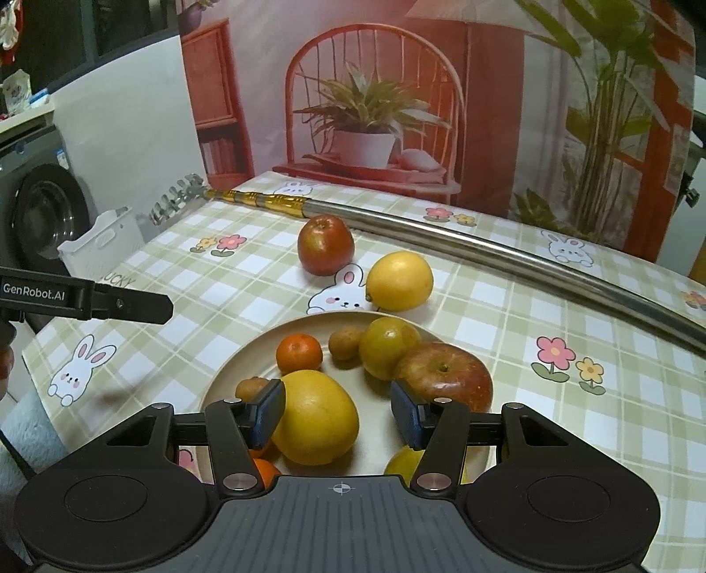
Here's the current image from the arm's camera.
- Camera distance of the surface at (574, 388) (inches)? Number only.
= 8.7
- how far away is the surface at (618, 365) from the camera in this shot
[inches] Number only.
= 8.9
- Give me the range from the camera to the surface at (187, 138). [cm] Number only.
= 110.9
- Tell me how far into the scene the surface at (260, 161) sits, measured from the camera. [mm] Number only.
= 800
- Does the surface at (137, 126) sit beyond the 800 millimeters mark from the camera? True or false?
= true
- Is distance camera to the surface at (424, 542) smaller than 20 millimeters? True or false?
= false
